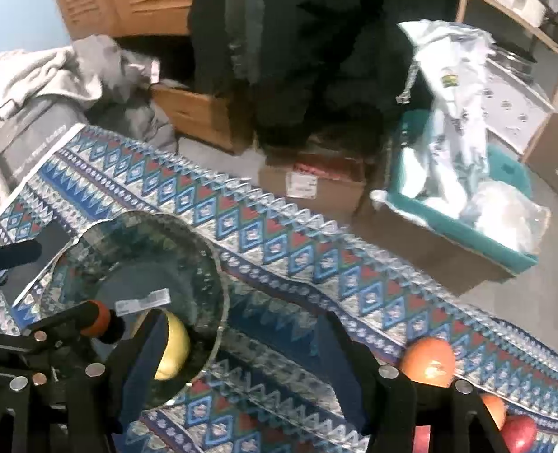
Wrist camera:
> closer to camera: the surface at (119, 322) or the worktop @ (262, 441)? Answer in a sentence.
Between the surface at (119, 322) and the worktop @ (262, 441), the one closer to the camera is the worktop @ (262, 441).
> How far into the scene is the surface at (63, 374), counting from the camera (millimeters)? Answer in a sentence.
From where the picture was taken, the surface at (63, 374) is about 227mm away.
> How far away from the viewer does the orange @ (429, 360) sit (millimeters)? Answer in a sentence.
The distance between the lens and the orange @ (429, 360) is 230mm.
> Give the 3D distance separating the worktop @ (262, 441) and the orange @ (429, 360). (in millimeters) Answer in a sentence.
Measured in 3D, the distance from the worktop @ (262, 441) to the orange @ (429, 360) is 184mm.
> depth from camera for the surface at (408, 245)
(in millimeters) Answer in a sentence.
From the viewpoint of this photo, the surface at (408, 245) is 499mm away.
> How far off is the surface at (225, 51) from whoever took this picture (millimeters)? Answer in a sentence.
The depth of the surface at (225, 51) is 480mm.
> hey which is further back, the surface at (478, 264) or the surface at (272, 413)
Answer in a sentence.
Between the surface at (478, 264) and the surface at (272, 413), the more distant from the lens is the surface at (478, 264).
